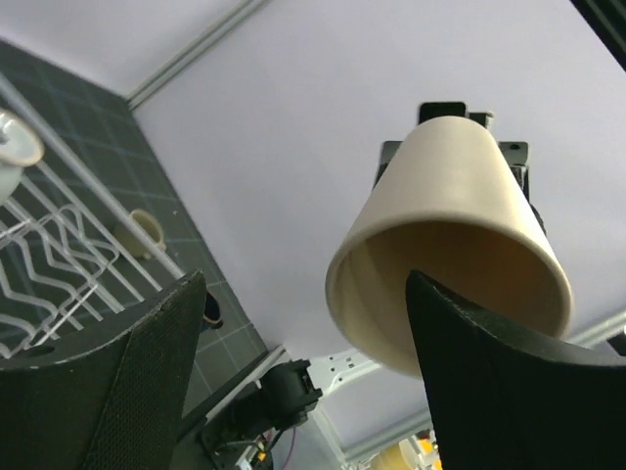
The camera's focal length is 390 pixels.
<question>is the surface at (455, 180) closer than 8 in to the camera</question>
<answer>Yes.</answer>
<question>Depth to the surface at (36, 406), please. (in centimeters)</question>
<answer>It's about 5.8 cm away.</answer>
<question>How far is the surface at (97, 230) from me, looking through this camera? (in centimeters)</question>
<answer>58.9 cm or so.</answer>
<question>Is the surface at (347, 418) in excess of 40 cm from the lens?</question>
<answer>Yes.</answer>
